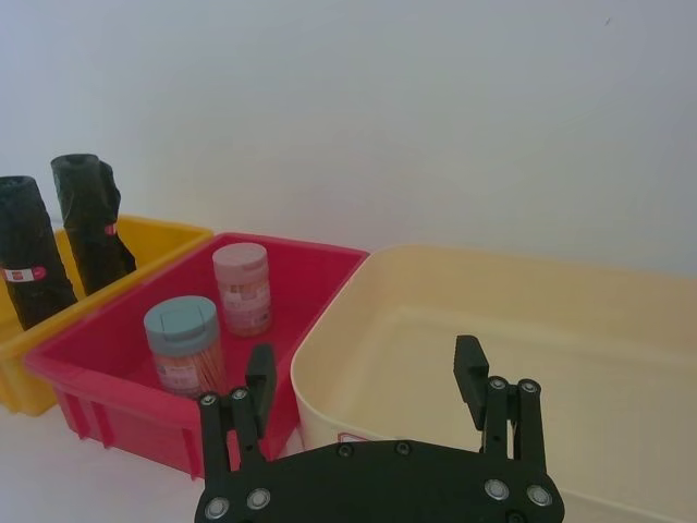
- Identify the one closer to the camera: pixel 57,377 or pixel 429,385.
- pixel 57,377
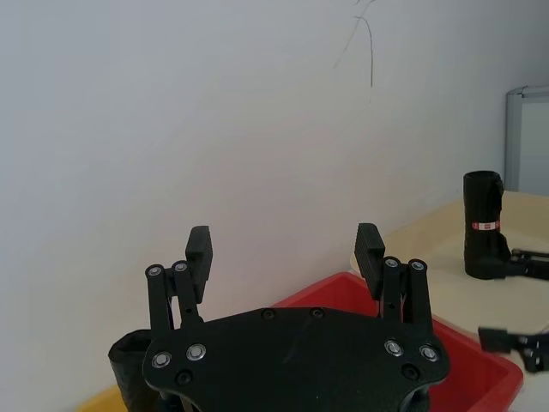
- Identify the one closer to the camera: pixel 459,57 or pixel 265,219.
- pixel 265,219
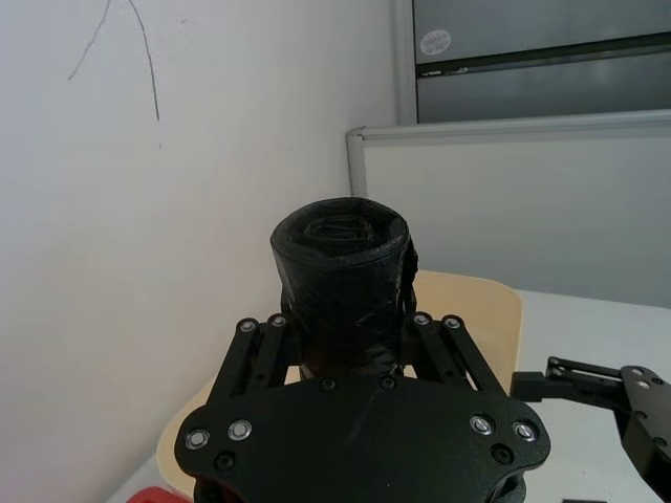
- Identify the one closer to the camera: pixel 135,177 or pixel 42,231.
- pixel 42,231
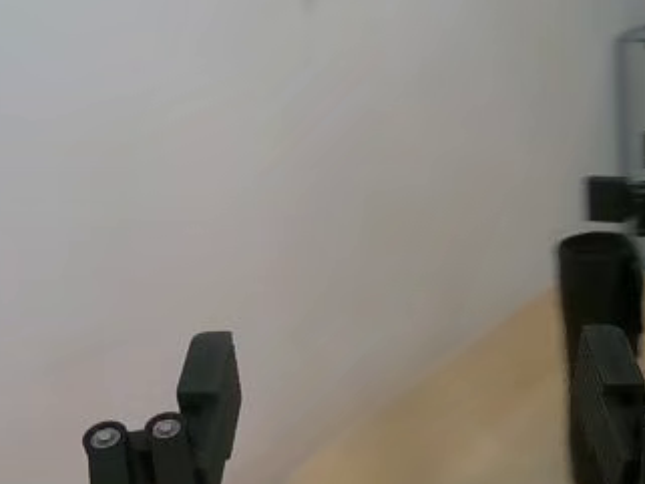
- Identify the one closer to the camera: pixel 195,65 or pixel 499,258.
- pixel 195,65
